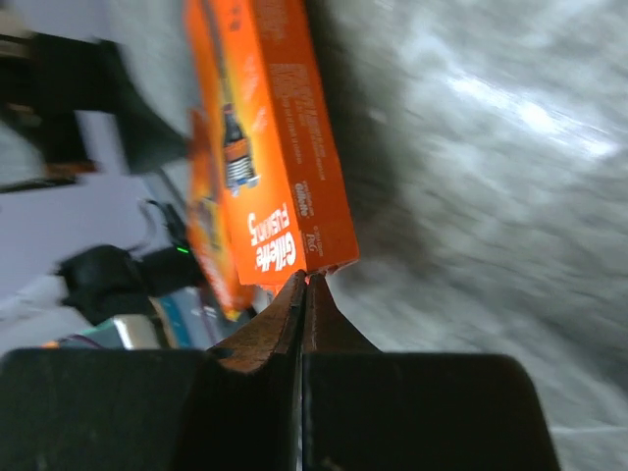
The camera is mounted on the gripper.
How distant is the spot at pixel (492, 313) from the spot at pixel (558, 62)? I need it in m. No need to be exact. roughly 0.09 meters
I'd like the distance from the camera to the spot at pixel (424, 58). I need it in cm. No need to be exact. Approximately 14 centimeters.
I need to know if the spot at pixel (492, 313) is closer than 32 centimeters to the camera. Yep
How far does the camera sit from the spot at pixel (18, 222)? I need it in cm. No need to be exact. I'd estimate 64 centimeters.
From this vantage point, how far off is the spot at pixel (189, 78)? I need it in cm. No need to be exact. Close to 34 centimeters.
